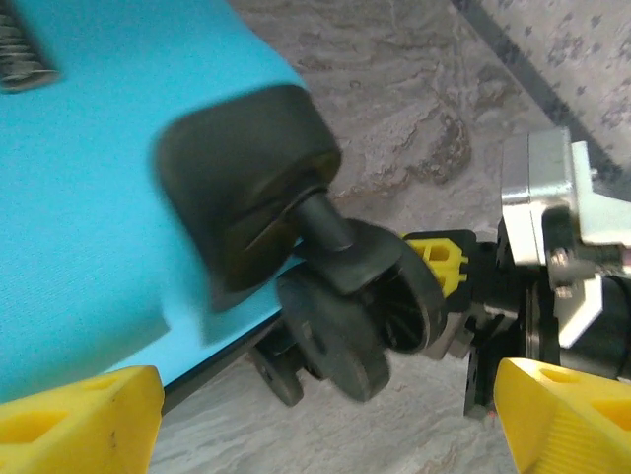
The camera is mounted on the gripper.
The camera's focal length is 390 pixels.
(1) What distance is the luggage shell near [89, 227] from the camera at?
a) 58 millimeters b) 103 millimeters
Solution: b
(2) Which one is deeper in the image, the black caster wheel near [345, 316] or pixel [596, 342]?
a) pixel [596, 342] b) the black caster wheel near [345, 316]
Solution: a
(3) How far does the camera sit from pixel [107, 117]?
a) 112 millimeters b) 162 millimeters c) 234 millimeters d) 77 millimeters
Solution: a
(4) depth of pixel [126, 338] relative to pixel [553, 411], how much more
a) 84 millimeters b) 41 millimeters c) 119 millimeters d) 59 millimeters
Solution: b
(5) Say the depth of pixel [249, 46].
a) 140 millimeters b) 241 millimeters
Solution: a
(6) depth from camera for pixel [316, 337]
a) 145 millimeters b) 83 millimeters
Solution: a
